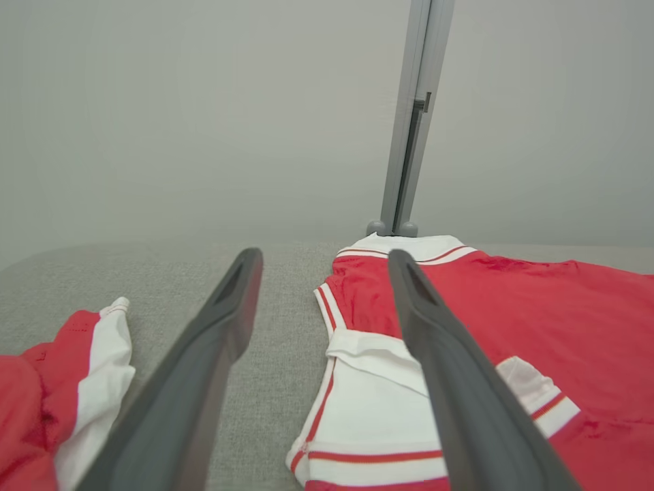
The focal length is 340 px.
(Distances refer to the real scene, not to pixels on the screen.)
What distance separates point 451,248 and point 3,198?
88.3cm

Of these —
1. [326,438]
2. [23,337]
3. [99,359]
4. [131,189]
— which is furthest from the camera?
[131,189]

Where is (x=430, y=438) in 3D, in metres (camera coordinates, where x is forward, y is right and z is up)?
(0.183, 0.057, -0.107)

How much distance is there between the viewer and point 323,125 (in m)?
0.609

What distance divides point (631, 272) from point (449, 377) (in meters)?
0.420

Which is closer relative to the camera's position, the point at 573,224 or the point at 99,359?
the point at 99,359

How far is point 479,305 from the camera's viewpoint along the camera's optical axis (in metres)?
0.293

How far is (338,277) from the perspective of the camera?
1.049 feet

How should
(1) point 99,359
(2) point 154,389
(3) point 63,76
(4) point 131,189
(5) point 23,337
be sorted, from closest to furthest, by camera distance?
(2) point 154,389, (1) point 99,359, (5) point 23,337, (3) point 63,76, (4) point 131,189

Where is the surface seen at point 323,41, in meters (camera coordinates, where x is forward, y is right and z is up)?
(0.537, -0.007, 0.338)

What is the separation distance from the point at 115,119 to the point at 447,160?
2.074 feet

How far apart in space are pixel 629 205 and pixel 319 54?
73.4 centimetres

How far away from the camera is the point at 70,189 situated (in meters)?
0.672

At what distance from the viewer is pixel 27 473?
0.148 meters

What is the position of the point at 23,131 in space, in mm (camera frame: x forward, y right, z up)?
(608, -572, 214)

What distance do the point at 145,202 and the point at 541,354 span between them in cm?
71.8

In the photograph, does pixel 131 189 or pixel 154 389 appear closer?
pixel 154 389

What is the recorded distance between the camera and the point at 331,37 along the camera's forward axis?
534mm

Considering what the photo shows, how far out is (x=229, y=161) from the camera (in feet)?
2.113

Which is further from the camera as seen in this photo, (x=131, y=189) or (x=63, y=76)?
(x=131, y=189)

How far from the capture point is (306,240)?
74.1 centimetres

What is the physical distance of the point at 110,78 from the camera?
0.564 meters

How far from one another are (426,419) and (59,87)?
752mm
